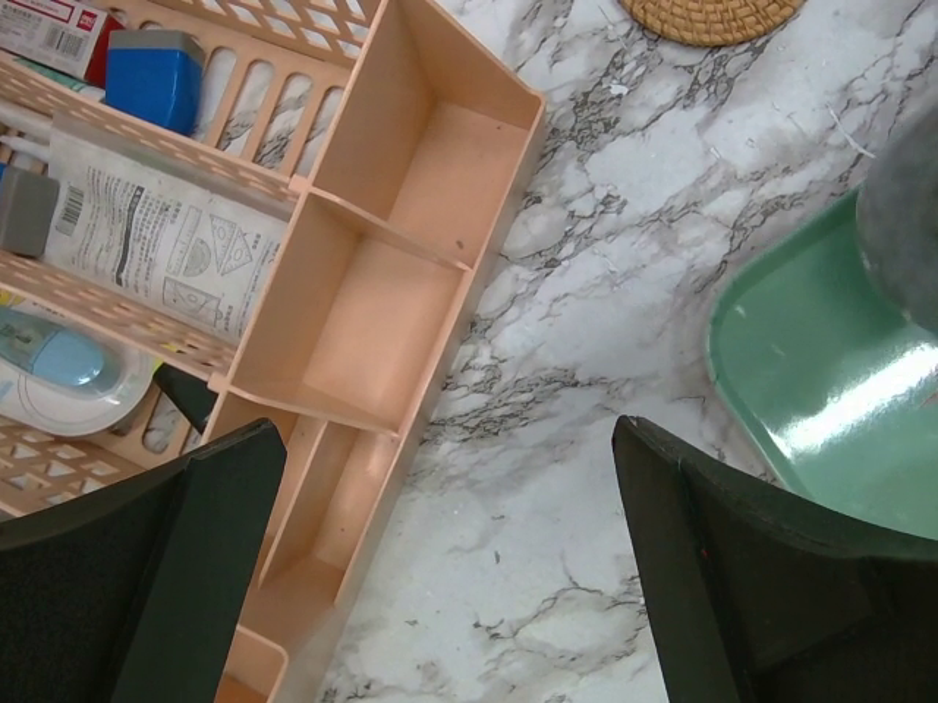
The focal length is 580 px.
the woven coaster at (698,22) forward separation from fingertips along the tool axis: 22 cm
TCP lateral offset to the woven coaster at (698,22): right by 12 cm
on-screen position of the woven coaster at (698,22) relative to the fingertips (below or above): above
